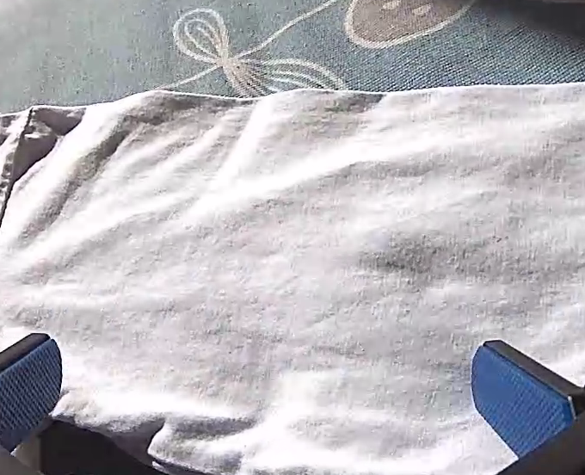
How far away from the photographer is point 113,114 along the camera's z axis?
0.270 meters

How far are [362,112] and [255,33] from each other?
0.083m

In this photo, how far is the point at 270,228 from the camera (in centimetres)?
20.3

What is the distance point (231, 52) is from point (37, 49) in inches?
6.06

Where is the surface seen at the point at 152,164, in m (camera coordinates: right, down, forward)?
(-0.054, -0.028, 0.245)

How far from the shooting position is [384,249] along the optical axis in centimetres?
18.2

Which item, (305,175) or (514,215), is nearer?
(514,215)

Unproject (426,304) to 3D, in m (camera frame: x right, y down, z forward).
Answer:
(0.035, 0.018, 0.167)

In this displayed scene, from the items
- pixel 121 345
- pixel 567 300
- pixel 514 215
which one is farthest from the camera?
pixel 121 345

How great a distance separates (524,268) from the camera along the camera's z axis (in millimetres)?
162

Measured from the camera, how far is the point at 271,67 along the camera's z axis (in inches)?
10.05

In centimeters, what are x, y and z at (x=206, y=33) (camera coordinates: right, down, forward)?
(-4.0, -9.5, 29.1)

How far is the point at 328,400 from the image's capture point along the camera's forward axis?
6.39 inches

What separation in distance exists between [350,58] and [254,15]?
6.8cm

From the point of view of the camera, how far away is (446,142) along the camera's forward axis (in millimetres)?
195

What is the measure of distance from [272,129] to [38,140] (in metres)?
0.129

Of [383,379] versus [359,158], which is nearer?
[383,379]

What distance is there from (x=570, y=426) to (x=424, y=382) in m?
0.076

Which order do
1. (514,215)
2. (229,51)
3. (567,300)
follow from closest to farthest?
(567,300), (514,215), (229,51)

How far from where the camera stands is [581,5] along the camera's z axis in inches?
8.11

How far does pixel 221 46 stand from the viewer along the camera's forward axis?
27.8 centimetres

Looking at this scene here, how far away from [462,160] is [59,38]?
0.872ft

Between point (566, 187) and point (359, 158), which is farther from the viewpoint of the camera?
point (359, 158)
